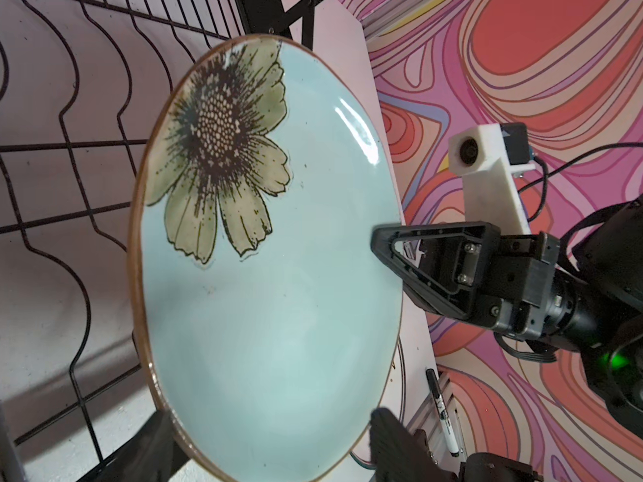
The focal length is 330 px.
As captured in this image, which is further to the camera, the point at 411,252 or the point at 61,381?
the point at 411,252

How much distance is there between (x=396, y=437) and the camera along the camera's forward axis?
0.273 ft

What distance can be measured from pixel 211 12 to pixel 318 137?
0.20 metres

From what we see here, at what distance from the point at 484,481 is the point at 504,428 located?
0.35 metres

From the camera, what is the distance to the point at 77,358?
0.538 feet

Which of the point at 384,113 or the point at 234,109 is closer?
the point at 234,109

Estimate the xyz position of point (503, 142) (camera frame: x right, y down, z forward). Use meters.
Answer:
(0.132, -0.068, 0.268)

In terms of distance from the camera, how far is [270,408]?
0.506 feet

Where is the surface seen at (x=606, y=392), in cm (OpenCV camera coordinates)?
(20.5, 10.4, 27.6)

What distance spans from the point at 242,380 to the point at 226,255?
50mm

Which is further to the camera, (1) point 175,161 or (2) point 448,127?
(2) point 448,127

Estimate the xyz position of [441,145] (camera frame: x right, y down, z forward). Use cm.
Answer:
(24.1, -18.5, 73.0)

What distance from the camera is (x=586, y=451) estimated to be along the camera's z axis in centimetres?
63.2

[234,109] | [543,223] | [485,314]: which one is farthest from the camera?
[543,223]

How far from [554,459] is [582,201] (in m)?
0.43

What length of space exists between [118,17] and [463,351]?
0.75 meters

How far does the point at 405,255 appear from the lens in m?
0.27

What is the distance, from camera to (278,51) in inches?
6.09

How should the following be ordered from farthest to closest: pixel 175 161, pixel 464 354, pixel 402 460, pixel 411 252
pixel 464 354
pixel 411 252
pixel 175 161
pixel 402 460

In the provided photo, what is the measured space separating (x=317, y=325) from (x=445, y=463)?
552 millimetres

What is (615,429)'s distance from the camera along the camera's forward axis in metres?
0.61

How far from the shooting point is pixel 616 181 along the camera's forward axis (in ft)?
1.96

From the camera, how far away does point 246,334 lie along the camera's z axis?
14.1 centimetres
